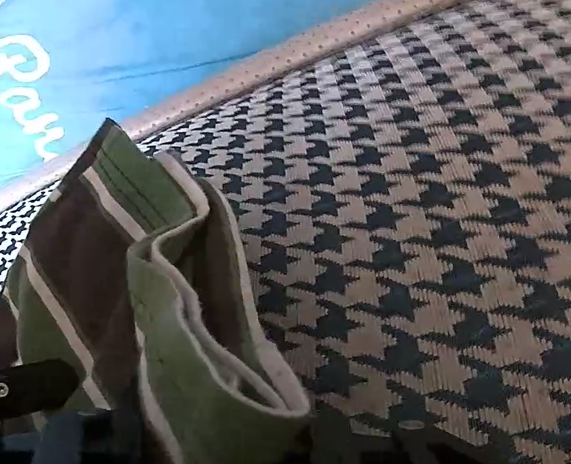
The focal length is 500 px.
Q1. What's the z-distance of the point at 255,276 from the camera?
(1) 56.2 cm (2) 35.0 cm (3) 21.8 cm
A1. 3

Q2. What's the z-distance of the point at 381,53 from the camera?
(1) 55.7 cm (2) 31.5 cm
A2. 2

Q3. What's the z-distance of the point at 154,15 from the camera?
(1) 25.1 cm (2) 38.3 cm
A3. 2

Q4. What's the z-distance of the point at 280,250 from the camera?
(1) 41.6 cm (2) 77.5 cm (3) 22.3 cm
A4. 3

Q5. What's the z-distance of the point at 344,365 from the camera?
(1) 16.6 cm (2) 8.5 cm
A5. 1

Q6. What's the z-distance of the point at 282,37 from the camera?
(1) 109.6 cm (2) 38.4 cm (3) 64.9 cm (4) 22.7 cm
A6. 2

